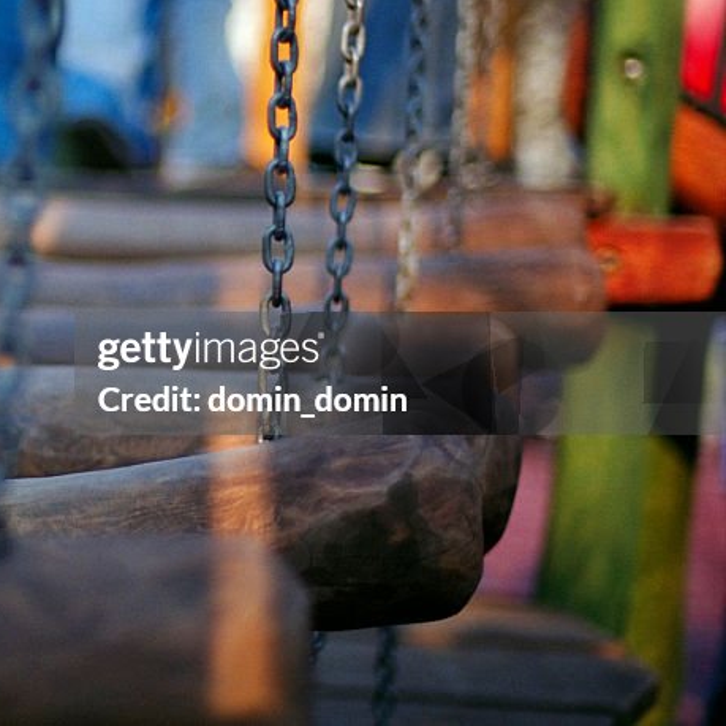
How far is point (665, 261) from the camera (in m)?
5.64
